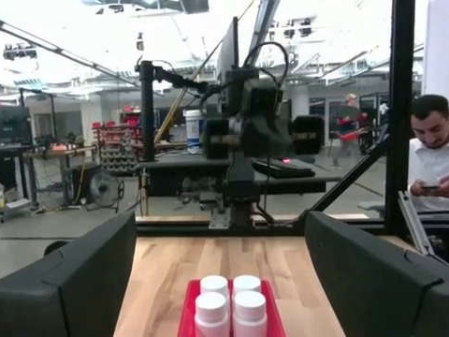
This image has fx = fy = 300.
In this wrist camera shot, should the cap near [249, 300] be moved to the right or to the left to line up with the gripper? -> left
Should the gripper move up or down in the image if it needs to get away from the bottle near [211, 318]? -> up
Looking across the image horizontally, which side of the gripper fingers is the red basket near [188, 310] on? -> left
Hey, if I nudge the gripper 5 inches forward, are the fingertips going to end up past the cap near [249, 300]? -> nope
